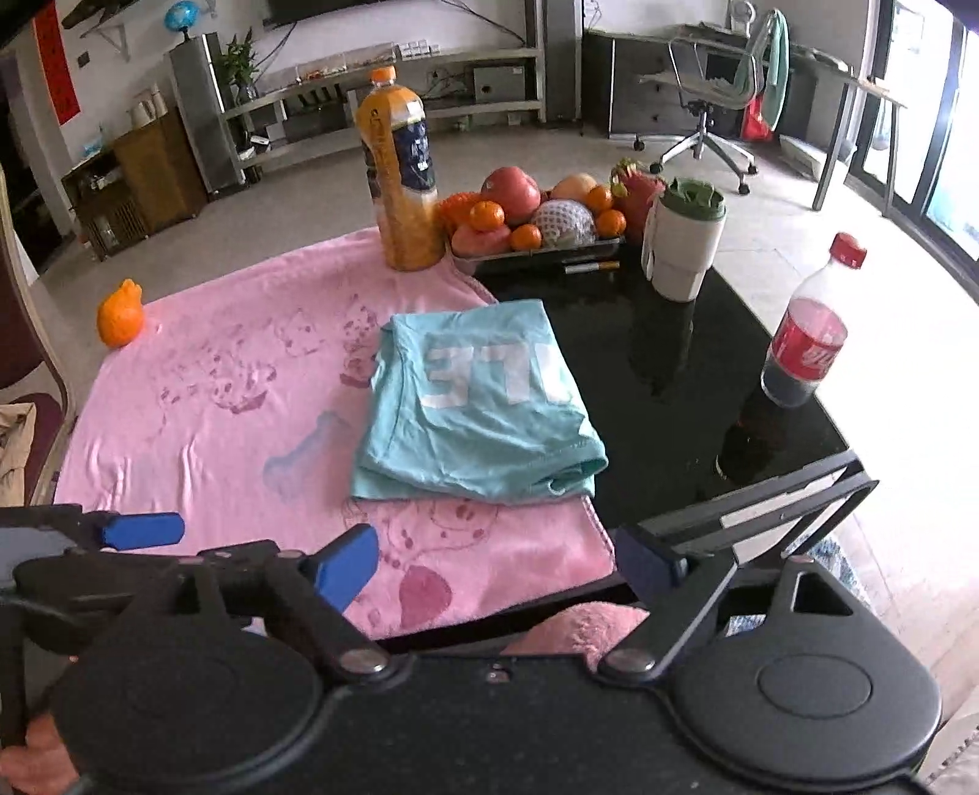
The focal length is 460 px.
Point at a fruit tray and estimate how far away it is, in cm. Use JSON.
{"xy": [603, 249], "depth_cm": 59.4}
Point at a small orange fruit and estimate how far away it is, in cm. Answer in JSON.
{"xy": [487, 216], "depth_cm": 54.3}
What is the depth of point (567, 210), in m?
0.56
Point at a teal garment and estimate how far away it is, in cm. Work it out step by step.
Location: (477, 410)
Endpoints: (373, 402), (581, 402)
Size in pixels = 581 - 373 = 208 px
Actual size ≈ 20.6 cm
Depth = focal length * actual size / size in pixels = 460 * 20.6 / 208 = 45.6 cm
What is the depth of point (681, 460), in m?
0.41
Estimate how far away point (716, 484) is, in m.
0.40
